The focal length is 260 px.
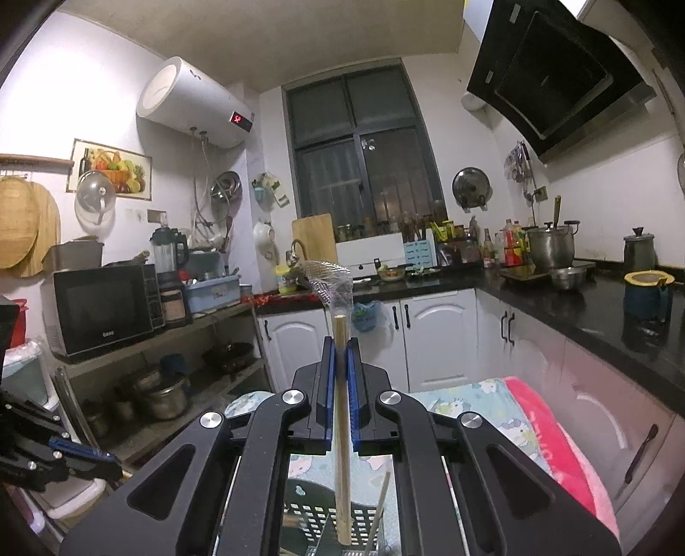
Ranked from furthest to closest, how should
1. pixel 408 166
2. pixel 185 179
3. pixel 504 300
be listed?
pixel 408 166
pixel 185 179
pixel 504 300

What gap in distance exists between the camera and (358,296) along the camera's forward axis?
1.390 meters

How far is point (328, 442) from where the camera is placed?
0.218 feet

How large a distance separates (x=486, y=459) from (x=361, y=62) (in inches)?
105.04

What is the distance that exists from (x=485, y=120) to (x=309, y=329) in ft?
6.672

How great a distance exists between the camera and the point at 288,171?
1.988 meters

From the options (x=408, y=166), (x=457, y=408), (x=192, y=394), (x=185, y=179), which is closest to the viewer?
(x=457, y=408)

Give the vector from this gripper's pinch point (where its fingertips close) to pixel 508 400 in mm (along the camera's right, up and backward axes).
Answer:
(379, -235, -329)

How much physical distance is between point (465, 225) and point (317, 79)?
1.857 meters

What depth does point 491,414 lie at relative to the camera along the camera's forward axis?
0.438m

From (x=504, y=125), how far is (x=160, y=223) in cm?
235.2

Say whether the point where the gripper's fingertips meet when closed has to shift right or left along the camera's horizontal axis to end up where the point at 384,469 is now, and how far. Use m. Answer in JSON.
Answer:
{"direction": "right", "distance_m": 0.076}

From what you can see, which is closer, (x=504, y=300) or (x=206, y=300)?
(x=504, y=300)

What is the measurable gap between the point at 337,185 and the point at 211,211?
1.032 m

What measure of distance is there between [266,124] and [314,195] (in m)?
0.812

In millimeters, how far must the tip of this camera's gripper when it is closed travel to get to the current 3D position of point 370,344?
1318

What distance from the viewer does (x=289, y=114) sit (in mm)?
2025

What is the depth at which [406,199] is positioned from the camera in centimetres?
190.8

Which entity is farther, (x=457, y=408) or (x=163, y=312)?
(x=163, y=312)

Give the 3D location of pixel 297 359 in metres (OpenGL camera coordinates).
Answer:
(-0.255, -0.467, -1.506)

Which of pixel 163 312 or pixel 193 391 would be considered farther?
pixel 193 391

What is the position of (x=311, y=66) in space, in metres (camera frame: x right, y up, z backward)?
(-0.261, 1.924, -1.767)

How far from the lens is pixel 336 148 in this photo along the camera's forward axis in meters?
2.050

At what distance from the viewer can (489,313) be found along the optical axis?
3.462ft

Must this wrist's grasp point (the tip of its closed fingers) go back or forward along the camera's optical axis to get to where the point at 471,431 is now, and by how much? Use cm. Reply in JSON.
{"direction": "back", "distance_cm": 6.9}

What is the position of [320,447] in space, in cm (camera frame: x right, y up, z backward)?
(-0.6, -4.9, -6.6)

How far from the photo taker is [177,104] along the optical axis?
1.001m
